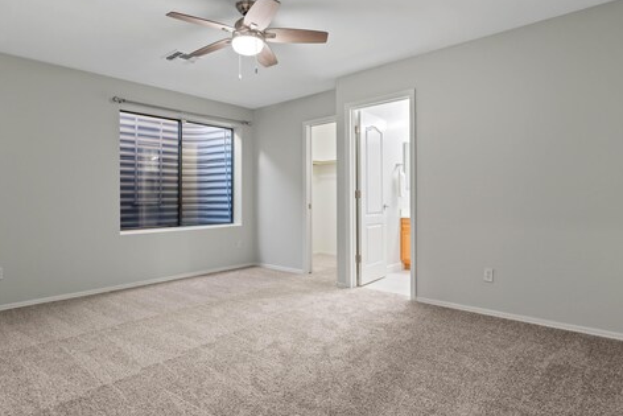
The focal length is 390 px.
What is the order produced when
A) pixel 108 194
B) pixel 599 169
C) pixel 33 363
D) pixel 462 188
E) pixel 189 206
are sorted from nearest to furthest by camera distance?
pixel 33 363, pixel 599 169, pixel 462 188, pixel 108 194, pixel 189 206

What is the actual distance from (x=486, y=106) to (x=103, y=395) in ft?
11.9

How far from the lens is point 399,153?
5.84 m

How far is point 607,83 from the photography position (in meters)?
2.96

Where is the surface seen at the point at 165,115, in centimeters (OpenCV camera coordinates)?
(-191, -121, 493)

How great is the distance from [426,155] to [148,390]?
3117 mm

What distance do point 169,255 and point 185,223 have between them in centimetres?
59

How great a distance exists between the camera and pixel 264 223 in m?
5.99

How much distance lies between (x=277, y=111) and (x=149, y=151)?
6.36 ft

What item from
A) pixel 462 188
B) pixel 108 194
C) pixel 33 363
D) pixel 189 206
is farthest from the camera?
pixel 189 206

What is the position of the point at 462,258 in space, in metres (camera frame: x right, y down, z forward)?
(1.40, 0.47, 3.70)

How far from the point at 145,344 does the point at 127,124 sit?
3019 millimetres

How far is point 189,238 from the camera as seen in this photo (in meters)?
5.21

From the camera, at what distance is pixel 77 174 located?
4.08 meters

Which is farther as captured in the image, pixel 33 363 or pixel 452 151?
pixel 452 151

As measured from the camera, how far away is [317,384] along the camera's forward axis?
87.0 inches

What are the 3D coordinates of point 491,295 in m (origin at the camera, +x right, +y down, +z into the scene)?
(1.59, 0.77, 3.54)

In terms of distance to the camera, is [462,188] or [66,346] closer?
[66,346]

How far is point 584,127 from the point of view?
3.05 meters

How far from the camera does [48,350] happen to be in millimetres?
2643

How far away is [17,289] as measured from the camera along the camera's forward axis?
367 cm

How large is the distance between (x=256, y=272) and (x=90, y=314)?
7.75 ft

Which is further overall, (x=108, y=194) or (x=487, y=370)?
(x=108, y=194)
